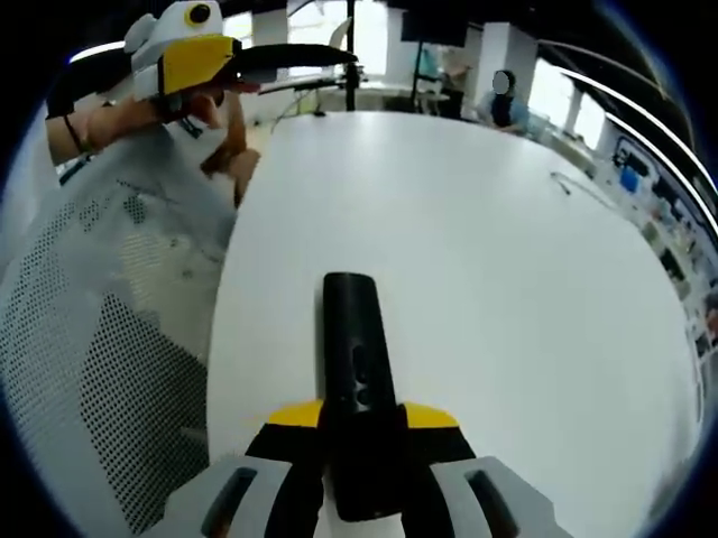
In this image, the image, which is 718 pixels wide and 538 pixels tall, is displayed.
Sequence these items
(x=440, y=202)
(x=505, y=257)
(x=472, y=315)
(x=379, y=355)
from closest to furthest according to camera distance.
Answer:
(x=379, y=355) → (x=472, y=315) → (x=505, y=257) → (x=440, y=202)

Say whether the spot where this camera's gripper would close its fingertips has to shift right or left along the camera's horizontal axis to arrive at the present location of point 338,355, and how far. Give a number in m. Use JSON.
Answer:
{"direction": "left", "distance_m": 0.022}

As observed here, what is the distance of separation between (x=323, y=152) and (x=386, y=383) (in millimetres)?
359

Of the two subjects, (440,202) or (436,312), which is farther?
(440,202)

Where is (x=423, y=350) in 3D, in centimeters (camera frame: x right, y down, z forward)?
(4.1, 4.1, 14.6)

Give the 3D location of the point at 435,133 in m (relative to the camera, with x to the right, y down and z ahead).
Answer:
(0.181, -0.366, 0.459)

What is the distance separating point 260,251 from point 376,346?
0.138 meters

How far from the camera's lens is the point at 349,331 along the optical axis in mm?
123

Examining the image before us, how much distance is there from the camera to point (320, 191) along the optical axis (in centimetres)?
26.0

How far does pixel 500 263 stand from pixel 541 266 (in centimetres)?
5.9

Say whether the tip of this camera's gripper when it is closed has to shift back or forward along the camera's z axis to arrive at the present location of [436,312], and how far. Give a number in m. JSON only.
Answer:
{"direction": "forward", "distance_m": 0.036}

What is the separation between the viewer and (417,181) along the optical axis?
0.936 ft

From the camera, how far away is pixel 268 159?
32.9cm

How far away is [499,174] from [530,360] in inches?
13.74

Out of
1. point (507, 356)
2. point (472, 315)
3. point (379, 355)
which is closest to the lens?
point (379, 355)

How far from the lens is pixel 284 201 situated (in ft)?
0.808

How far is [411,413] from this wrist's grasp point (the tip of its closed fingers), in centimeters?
3.9

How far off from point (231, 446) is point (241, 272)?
0.442 ft

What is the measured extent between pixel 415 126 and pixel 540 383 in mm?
606

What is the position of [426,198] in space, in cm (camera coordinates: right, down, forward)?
(7.9, -10.4, 25.6)

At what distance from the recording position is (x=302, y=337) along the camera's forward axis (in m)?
0.150

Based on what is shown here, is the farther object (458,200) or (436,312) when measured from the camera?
(458,200)

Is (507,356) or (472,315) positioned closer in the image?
(507,356)

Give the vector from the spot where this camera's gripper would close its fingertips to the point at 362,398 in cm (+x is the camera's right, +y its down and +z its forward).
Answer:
(-1.0, -0.3, -2.5)

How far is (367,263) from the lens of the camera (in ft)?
0.625

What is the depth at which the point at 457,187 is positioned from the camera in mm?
282

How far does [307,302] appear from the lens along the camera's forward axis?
0.167 m
